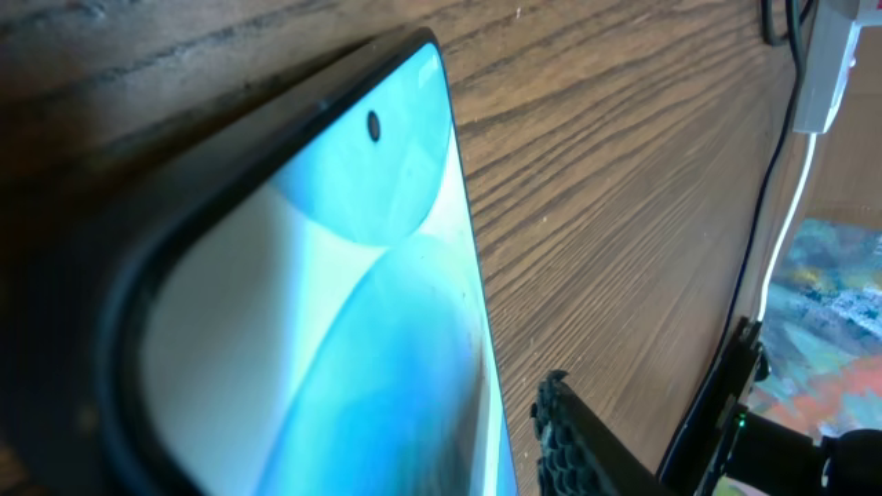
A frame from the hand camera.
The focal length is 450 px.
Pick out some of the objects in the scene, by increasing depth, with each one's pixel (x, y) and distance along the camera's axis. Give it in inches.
black smartphone: [296, 305], 2.6 in
white power strip: [838, 24], 13.6 in

